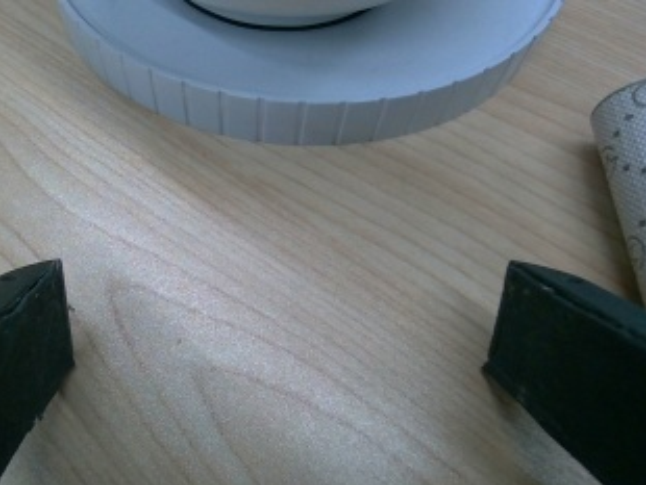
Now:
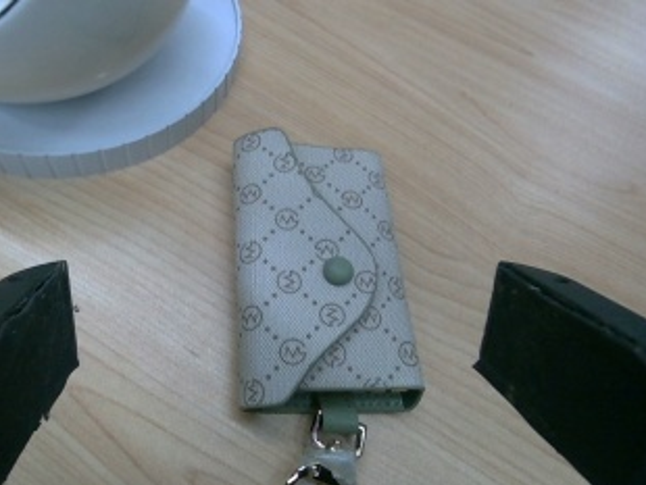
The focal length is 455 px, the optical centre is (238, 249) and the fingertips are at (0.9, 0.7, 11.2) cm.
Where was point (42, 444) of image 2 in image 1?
out of view
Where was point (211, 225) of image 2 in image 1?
[557, 234]
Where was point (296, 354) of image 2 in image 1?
out of view
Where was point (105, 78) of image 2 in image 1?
out of view
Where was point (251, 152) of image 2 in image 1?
out of view
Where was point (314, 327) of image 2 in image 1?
out of view
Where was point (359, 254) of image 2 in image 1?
out of view
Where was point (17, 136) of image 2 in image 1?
[253, 75]
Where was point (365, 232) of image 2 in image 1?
out of view
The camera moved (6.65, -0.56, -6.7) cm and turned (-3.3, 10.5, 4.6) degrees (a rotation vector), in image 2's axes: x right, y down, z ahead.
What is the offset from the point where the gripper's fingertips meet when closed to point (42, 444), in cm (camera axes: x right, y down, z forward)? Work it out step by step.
In image 1: out of view, so can't triangulate
Estimated depth ≈ 14.6 cm
Right of the camera = (x − centre x) × depth ÷ focal length = (42 − 238) × 14.6 ÷ 455 = -6.3 cm
Down from the camera = (y − centre y) × depth ÷ focal length = (444 − 249) × 14.6 ÷ 455 = 6.3 cm
Offset = (right, down, depth) − fingertips = (-6.3, 6.3, 14.6) − (0.9, 0.7, 11.2) = (-7.2, 5.6, 3.4) cm
Between the fingers? no
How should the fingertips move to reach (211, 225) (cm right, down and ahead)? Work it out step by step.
In image 1: (557, 234)
Lens distortion: small
Without the rotation = (557, 234) rotated by (3.3, -10.5, -4.6) degrees = (444, 190)
Parallax in x = 444 − 211 = 233 px
Pixels from centre = 444 − 238 = 206 px
Depth = (focal length × move right − pixels from centre × move ahead) ÷ parallax = (455 × 6.65 − 206 × (-6.7)) ÷ 233 = (3025.75 − (-1380.2)) ÷ 233 = 4405.95 ÷ 233 = 18.9 cm
Right of the camera = (x − centre x) × depth ÷ focal length = (211 − 238) × 18.9 ÷ 455 = -1.1 cm
Down from the camera = (y − centre y) × depth ÷ focal length = (225 − 249) × 18.9 ÷ 455 = -1.0 cm
Offset = (right, down, depth) − fingertips = (-1.1, -1.0, 18.9) − (0.9, 0.7, 11.2) = (-2.0, -1.7, 7.7) cm
Between the fingers? no
